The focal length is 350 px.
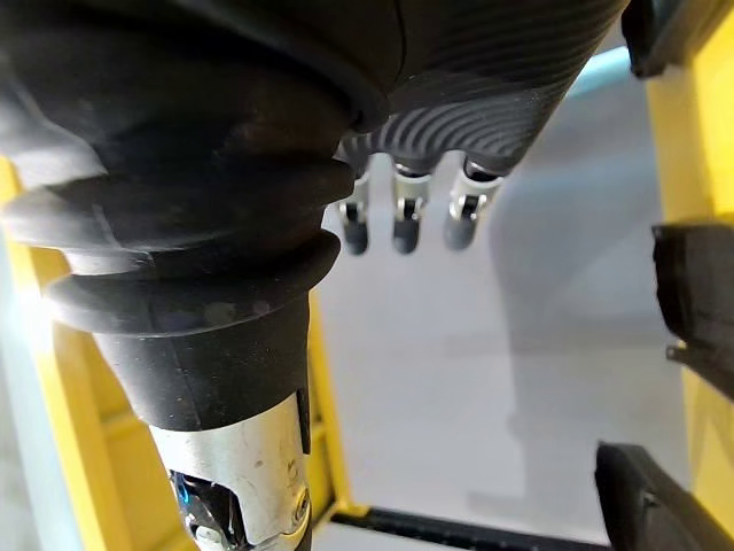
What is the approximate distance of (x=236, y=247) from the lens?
0.062 metres

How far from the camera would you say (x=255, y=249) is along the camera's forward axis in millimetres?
64

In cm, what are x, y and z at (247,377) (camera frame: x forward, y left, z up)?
(8.4, 2.7, -2.1)

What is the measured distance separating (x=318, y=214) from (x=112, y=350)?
54 mm

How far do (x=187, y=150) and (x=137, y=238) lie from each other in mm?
15

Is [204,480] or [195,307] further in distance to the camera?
[204,480]

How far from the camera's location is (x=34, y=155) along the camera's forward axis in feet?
0.155

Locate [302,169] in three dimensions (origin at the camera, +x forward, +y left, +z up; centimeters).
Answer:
(6.3, 1.0, 2.2)

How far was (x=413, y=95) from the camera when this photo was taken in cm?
8.8

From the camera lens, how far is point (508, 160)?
0.123 meters

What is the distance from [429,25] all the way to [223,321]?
6.5 cm

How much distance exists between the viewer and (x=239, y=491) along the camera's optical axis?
9.3 cm

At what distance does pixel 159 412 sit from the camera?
8.6 cm

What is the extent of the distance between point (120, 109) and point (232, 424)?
7.1 centimetres

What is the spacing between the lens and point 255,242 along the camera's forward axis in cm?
6.3

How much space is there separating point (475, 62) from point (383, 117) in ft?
0.073

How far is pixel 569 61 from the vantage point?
76 mm

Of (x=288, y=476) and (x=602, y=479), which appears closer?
(x=602, y=479)

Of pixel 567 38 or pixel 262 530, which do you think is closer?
pixel 567 38

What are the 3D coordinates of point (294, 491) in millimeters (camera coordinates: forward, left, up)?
(104, 19, -61)

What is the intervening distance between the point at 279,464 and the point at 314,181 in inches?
3.06
